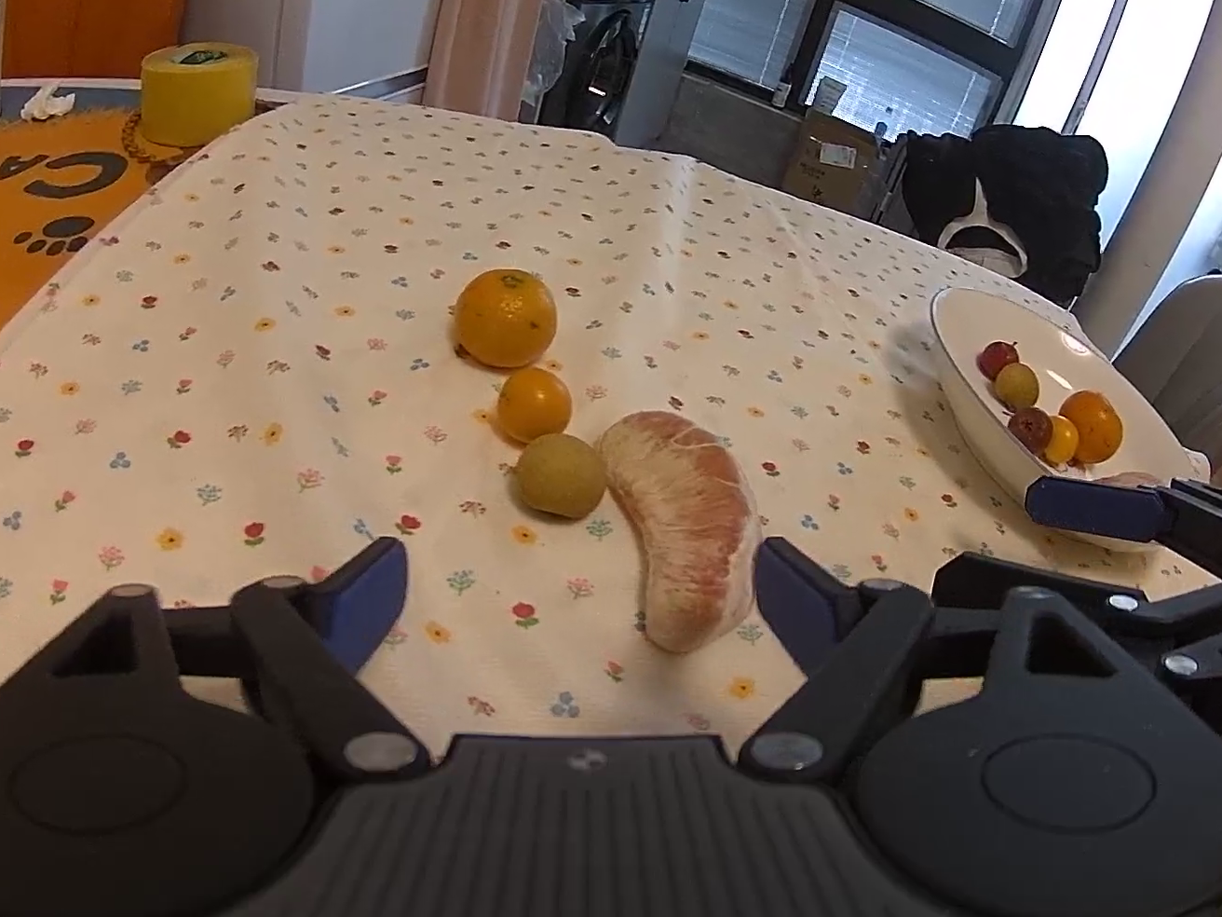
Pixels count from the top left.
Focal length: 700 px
From the camera's point of view, is the peeled pomelo segment @ (686,499) or the yellow tape roll @ (196,87) farther away? Tell me briefly. The yellow tape roll.
2 centimeters of clearance, enough for the peeled pomelo segment @ (686,499)? nope
Which object lies further away from the lens, the white plate @ (966,319) or the large orange @ (506,310)? Answer in a sentence. The white plate is deeper.
